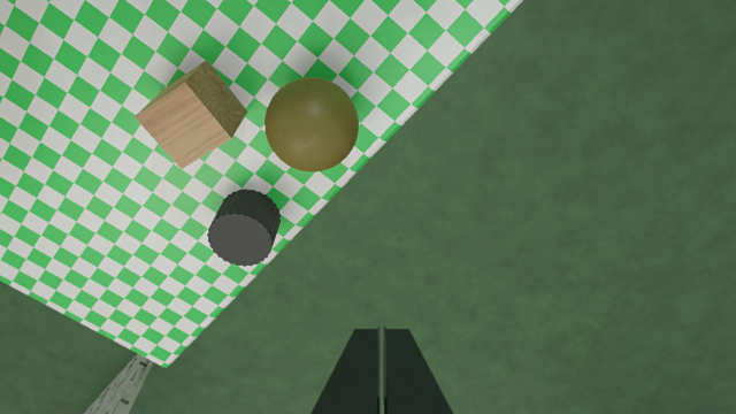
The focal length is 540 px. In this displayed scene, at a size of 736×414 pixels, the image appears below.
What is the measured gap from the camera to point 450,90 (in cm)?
105.2

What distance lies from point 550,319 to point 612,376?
29.0cm

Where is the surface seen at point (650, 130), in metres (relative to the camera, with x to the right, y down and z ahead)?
(0.565, -0.153, 1.077)

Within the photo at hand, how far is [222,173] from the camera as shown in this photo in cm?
28.7

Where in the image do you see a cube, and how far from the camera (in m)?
(193, 115), 0.236 m

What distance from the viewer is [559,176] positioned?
1.143 meters

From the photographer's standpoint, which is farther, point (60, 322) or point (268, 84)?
point (60, 322)

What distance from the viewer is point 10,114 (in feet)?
0.900

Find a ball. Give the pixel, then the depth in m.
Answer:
(312,124), 0.225 m

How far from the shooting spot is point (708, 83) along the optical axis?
1.020 metres

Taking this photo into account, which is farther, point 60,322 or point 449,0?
point 60,322

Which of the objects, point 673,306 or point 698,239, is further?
point 673,306

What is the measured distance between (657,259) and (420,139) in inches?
24.95

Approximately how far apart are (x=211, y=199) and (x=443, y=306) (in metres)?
1.128

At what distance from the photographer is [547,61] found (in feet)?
3.322

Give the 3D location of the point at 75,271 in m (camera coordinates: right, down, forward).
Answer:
(-0.180, 0.040, 0.330)

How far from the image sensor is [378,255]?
1.283 metres

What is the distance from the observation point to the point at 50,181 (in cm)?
29.5

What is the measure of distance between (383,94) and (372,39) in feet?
0.088

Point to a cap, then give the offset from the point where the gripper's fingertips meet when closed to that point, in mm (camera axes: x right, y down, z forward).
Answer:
(244, 228), offset (-67, -25, 139)
